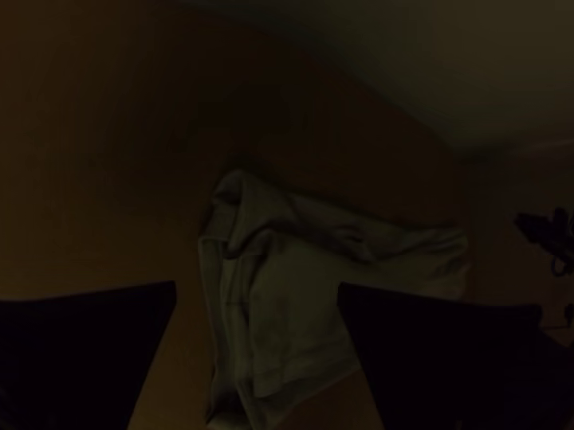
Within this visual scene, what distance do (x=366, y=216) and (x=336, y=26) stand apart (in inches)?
10.30

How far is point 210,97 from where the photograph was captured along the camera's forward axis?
224 mm

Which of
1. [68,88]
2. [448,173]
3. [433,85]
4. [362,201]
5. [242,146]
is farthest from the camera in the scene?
[448,173]

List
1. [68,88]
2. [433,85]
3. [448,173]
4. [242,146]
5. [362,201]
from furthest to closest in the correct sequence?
[448,173]
[433,85]
[362,201]
[242,146]
[68,88]

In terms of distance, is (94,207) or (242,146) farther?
(242,146)

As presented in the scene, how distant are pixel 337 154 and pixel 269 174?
0.368 ft

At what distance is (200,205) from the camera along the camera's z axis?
0.670 ft

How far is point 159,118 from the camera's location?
0.191 m

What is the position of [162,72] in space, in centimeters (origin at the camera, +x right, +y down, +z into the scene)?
(-10.4, -12.5, 19.6)

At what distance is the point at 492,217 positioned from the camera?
0.799 metres

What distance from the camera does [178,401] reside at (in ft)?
0.542

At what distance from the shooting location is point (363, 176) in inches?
13.84

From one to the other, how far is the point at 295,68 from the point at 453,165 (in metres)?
0.642

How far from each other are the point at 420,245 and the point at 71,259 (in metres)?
0.475

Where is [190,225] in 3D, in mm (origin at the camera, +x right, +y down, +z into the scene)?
(-72, 8, 197)

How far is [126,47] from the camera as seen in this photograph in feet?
0.577

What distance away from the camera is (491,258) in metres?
0.763

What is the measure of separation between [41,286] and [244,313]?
0.489 ft

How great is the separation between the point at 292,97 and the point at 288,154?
0.244 feet

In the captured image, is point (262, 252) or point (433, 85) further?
point (433, 85)

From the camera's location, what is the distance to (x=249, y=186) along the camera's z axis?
217mm

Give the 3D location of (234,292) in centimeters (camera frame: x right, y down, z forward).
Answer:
(-3.8, 5.7, 19.4)

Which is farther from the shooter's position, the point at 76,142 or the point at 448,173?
the point at 448,173
